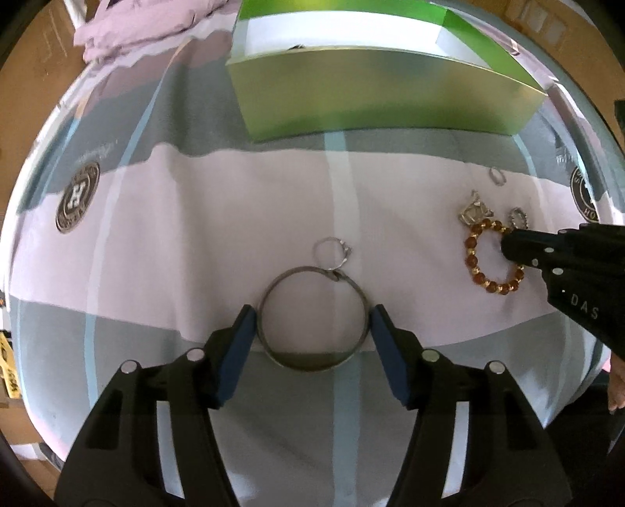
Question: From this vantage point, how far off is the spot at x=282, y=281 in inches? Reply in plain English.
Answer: In this image, the depth of the spot at x=282, y=281 is roughly 5.2 inches.

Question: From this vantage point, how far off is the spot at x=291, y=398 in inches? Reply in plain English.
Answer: In this image, the depth of the spot at x=291, y=398 is roughly 4.4 inches.

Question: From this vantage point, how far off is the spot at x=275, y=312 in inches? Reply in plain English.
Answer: In this image, the depth of the spot at x=275, y=312 is roughly 5.0 inches.

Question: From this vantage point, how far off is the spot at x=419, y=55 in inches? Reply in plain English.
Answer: In this image, the depth of the spot at x=419, y=55 is roughly 3.9 inches.

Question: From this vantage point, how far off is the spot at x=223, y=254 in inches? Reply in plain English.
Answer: In this image, the depth of the spot at x=223, y=254 is roughly 5.4 inches.

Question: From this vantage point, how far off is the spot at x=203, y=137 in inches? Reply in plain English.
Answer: In this image, the depth of the spot at x=203, y=137 is roughly 6.5 inches.

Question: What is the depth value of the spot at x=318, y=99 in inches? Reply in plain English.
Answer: The scene depth at the spot at x=318, y=99 is 5.3 inches.

